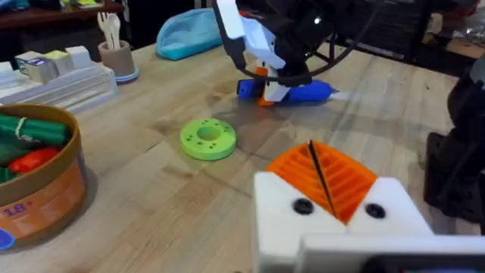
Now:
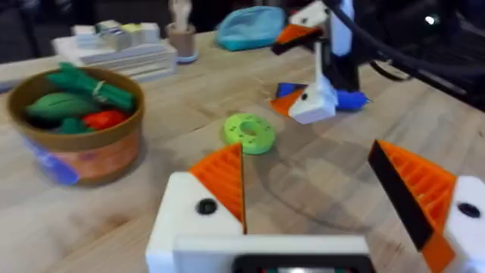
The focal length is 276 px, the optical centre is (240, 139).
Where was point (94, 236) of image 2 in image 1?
out of view
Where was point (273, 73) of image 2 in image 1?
[222, 74]
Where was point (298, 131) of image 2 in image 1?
[258, 125]
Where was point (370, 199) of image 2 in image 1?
hidden
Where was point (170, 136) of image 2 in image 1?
[123, 161]
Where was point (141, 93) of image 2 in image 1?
[73, 121]
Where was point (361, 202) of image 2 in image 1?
hidden
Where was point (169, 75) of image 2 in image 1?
[110, 98]
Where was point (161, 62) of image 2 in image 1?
[98, 86]
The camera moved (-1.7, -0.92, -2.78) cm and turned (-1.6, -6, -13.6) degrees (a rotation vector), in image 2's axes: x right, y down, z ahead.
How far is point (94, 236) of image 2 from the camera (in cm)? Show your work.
Match in image 1: out of view, so can't triangulate
Depth by eye ≈ 30.3 cm
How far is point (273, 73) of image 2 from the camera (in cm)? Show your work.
Match in image 1: (222, 74)
Lens distortion: small
Corrected for the turn = (222, 74) rotated by (1.6, 6, 13.6) degrees = (267, 67)
Shift in x = 267 - 273 = -6 px, too small to triangulate
Depth by eye ≈ 67.7 cm
